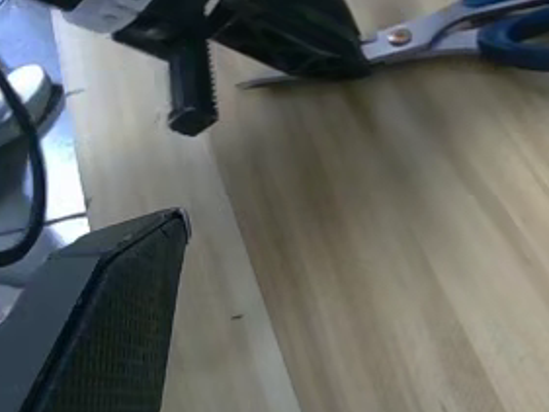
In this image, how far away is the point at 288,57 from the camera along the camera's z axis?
30.4cm

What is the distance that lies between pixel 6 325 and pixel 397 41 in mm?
267

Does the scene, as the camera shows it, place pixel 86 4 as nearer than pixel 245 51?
Yes

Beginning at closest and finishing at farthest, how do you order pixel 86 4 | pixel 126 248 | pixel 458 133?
1. pixel 126 248
2. pixel 86 4
3. pixel 458 133

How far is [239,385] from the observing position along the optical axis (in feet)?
0.85

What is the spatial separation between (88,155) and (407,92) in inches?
5.31

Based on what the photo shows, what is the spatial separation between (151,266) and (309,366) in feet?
0.56

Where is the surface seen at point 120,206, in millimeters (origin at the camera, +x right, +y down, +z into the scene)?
(-59, 0, 314)

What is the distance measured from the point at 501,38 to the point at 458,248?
0.09 meters

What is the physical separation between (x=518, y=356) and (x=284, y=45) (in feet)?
0.47

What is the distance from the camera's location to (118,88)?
1.157ft

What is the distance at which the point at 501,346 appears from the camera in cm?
24.4

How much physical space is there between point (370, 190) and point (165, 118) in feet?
0.32

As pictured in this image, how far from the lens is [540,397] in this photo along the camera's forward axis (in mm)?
232

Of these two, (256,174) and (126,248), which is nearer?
(126,248)

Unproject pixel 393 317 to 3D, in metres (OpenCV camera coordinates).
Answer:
(0.040, 0.037, 0.258)

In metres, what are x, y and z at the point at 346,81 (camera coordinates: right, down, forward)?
(0.031, -0.052, 0.322)

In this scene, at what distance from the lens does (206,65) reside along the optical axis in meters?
0.28

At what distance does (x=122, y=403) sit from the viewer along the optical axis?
0.08 m

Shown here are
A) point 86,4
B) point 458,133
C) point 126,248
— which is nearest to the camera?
point 126,248

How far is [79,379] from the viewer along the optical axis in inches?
2.89

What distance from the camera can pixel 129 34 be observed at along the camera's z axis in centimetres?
27.1

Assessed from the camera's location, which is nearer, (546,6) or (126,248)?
(126,248)
